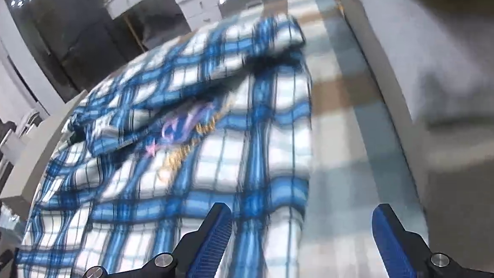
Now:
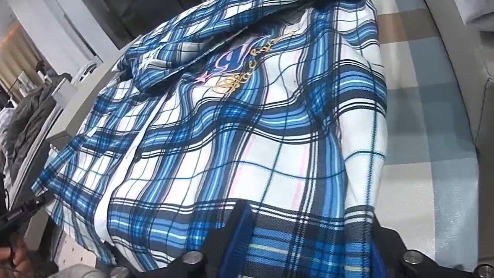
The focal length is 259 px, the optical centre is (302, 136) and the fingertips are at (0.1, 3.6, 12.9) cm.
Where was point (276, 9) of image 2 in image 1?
[222, 79]
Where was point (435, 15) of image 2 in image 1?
[377, 78]
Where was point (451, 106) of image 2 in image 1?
[398, 175]
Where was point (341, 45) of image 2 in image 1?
[279, 120]
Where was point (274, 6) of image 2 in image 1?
[220, 77]
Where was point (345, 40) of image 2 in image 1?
[282, 115]
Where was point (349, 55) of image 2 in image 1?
[285, 134]
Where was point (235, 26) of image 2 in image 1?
[184, 96]
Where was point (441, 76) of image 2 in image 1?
[386, 145]
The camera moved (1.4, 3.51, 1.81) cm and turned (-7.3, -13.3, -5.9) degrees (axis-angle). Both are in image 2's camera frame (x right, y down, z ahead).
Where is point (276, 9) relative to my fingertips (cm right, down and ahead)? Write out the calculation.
Same point in image 1: (222, 79)
Lens distortion: too large to triangulate
Depth by eye ≈ 28.2 cm
Right of the camera ≈ -3.1 cm
Down from the camera ≈ -15.2 cm
From the fingertips = (right, down, depth) − fingertips = (-3.1, -15.2, 28.2) − (0.1, 3.6, 12.9) = (-3.2, -18.8, 15.3) cm
Between the fingers? no
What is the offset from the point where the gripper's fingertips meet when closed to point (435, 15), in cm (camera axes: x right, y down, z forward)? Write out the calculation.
Same point in image 1: (377, 78)
Lens distortion: too large to triangulate
Depth by eye ≈ 19.4 cm
Right of the camera ≈ 12.0 cm
Down from the camera ≈ -11.0 cm
From the fingertips = (right, down, depth) − fingertips = (12.0, -11.0, 19.4) − (0.1, 3.6, 12.9) = (11.9, -14.6, 6.5) cm
Between the fingers? no
